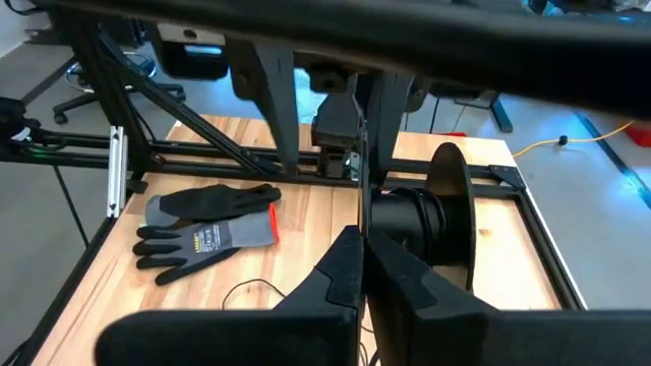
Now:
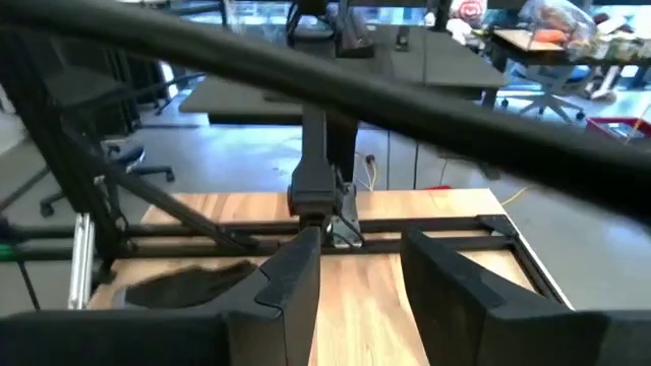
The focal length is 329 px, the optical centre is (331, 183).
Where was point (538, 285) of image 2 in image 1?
[536, 236]
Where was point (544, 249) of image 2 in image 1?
[543, 204]
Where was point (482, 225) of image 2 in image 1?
[493, 174]
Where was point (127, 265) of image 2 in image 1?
[157, 178]
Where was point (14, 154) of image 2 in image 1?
[18, 56]
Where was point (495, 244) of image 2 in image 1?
[502, 194]
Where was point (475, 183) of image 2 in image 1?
[488, 132]
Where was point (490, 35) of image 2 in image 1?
out of view
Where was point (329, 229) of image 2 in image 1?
[347, 163]
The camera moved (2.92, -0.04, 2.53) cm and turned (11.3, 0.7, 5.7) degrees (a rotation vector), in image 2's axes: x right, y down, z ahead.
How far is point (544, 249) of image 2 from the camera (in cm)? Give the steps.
Match in image 1: (543, 204)
Lens distortion: small
Corrected for the turn = (543, 204) rotated by (-11.3, -0.7, -5.7) degrees = (547, 249)
Disparity in x = 547 − 544 = 3 px, too small to triangulate
Depth by eye ≈ 166.0 cm
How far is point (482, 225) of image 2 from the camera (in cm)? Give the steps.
Match in image 1: (493, 174)
Lens distortion: small
Corrected for the turn = (493, 174) rotated by (-11.3, -0.7, -5.7) degrees = (491, 223)
Disparity in x = 491 − 482 = 9 px, too small to triangulate
Depth by eye ≈ 63.9 cm
